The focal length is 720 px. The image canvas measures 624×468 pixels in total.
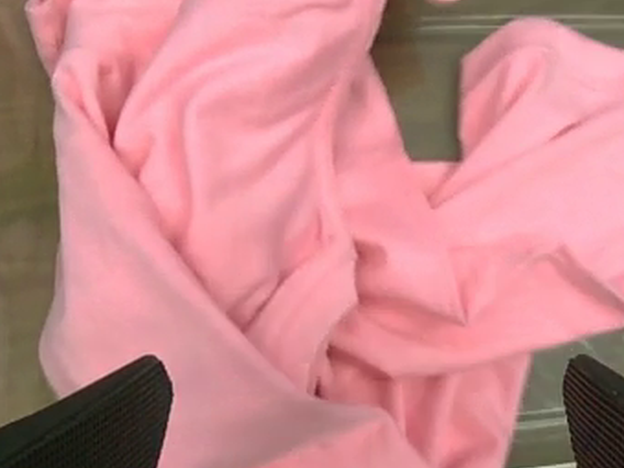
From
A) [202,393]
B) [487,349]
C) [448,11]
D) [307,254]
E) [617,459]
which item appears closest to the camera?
[617,459]

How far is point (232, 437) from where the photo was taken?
0.221 meters

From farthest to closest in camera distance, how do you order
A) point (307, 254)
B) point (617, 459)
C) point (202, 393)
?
point (307, 254), point (202, 393), point (617, 459)

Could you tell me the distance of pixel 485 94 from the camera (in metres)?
0.288

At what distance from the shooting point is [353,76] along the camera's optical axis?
24.8 cm

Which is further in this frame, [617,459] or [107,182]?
[107,182]

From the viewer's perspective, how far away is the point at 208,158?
22.7 centimetres

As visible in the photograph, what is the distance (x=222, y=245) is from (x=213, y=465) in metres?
0.068

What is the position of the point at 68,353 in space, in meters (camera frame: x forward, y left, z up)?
(0.229, 0.075, -0.037)

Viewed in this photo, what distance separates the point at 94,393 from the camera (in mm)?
124

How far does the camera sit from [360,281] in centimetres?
25.6

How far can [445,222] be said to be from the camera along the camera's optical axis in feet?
0.896

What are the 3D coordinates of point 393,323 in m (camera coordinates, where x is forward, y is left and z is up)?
(0.267, -0.031, -0.034)

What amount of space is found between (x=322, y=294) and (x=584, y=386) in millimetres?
117

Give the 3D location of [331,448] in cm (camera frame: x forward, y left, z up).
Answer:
(23.3, -0.6, -7.1)

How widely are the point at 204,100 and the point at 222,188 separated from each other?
0.027 meters

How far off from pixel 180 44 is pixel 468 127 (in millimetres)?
122

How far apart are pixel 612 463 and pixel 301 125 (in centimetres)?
15.5

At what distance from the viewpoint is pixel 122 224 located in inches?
8.79

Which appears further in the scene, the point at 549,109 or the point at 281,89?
the point at 549,109

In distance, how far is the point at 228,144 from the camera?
0.751ft

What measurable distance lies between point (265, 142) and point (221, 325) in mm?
60

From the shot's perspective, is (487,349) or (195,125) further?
(487,349)
